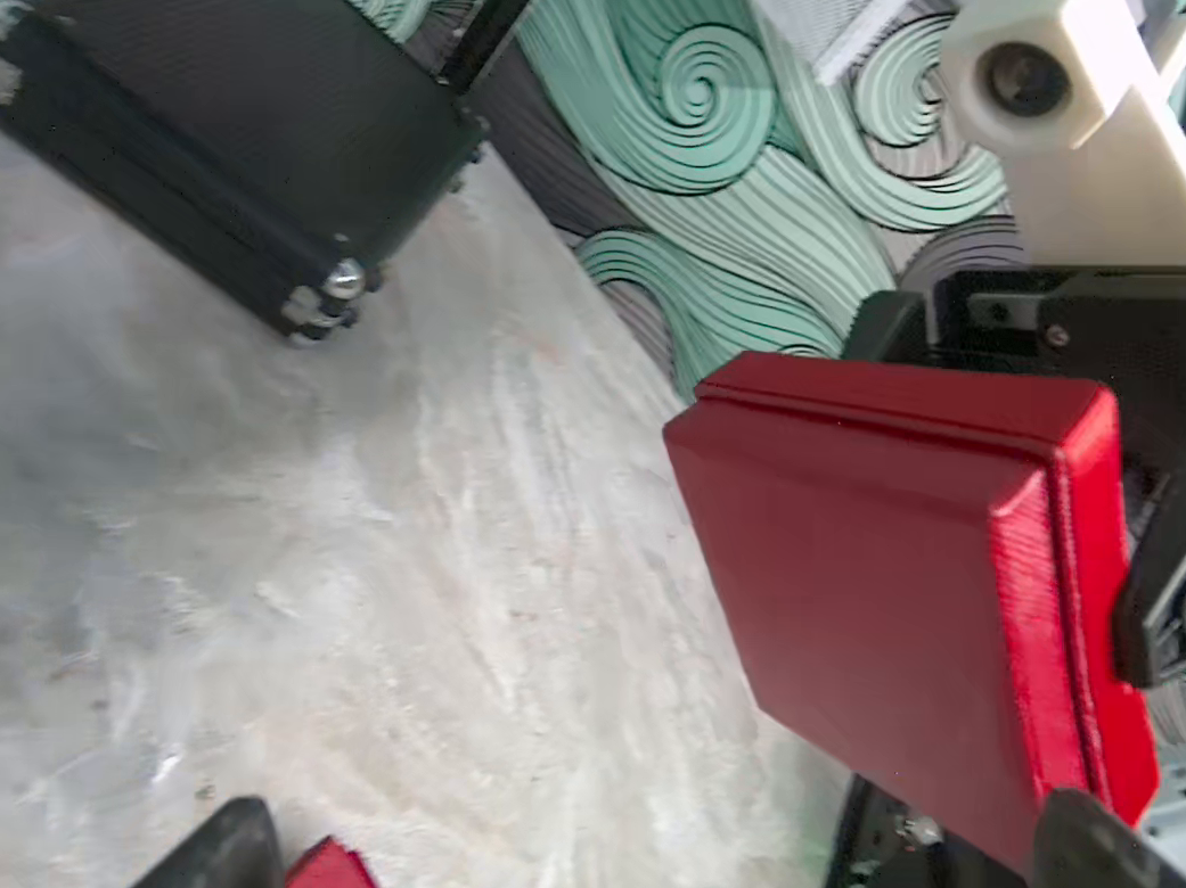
**Question:** Check whether the width of the box is under 14 cm.
**Answer:** Yes

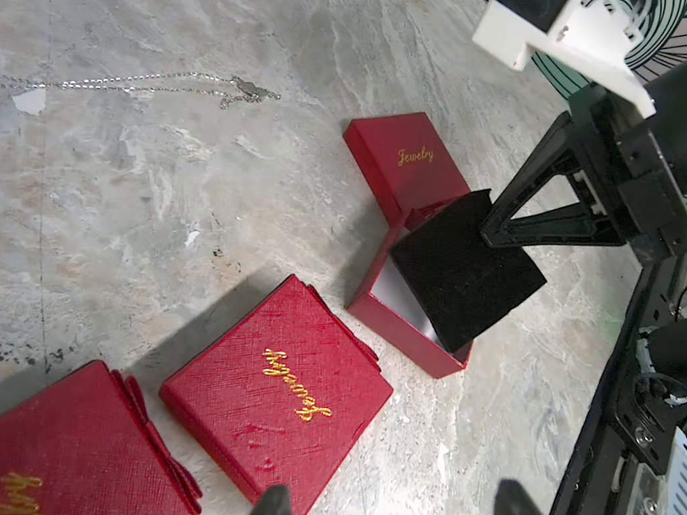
**Question:** Check whether the width of the small closed jewelry box @ <276, 388> is under 20 cm.
**Answer:** Yes

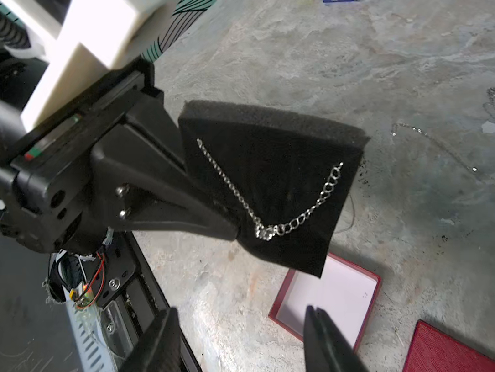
**Question:** Check whether the width of the soft foam insert is under 5 cm.
**Answer:** No

